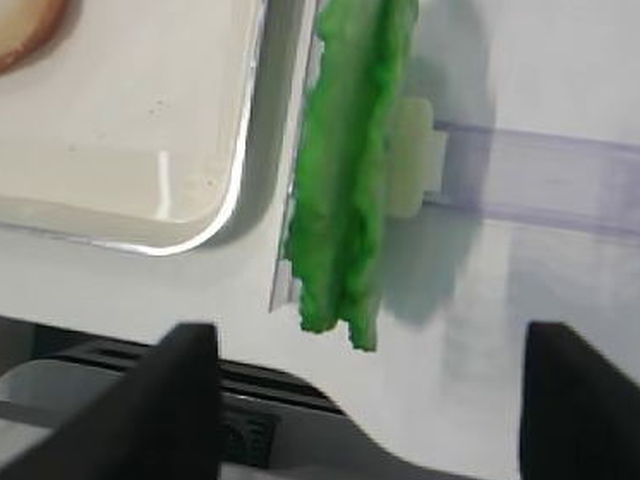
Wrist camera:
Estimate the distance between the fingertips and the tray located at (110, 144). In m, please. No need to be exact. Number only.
0.24
